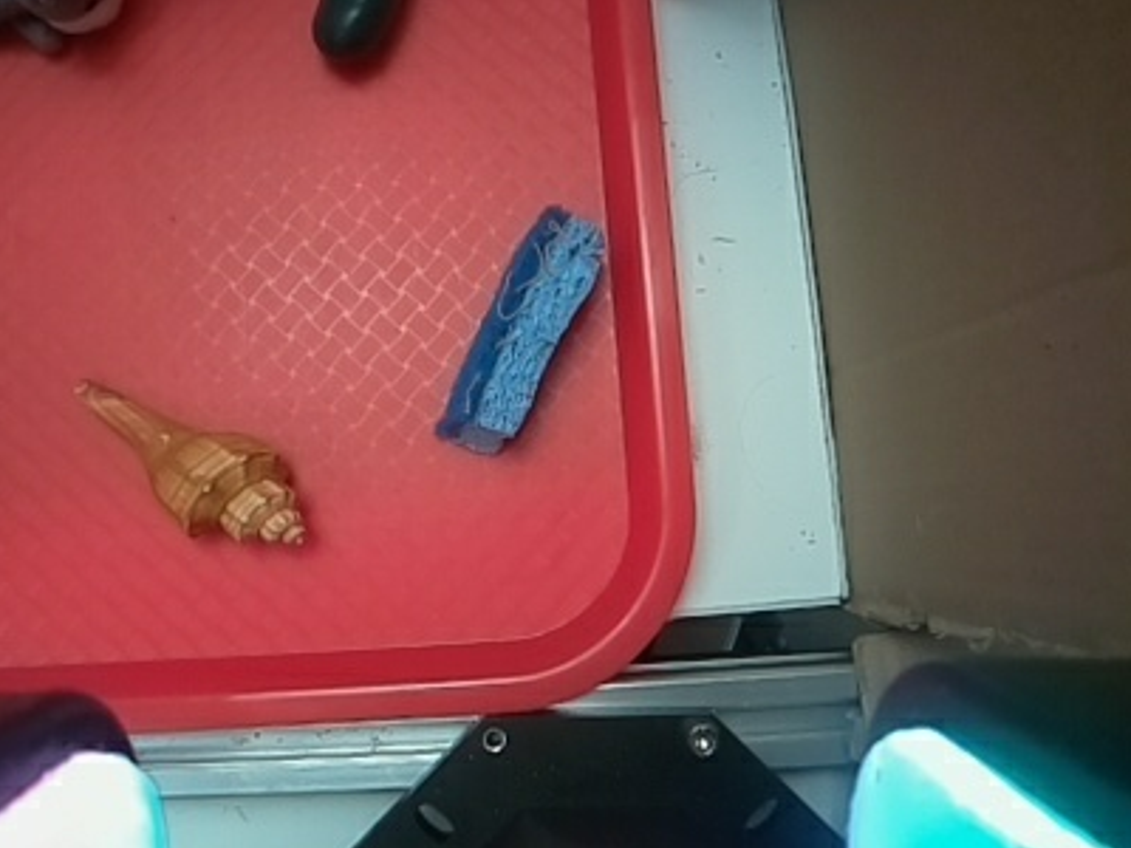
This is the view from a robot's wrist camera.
I need the width of the sponge. Give it in millimeters. No need to be exact. Write numbers in words.
twenty-five millimetres
Figure out the length of the sponge. Give it in millimeters. No need to be exact. Write numbers in words.
eighty-two millimetres
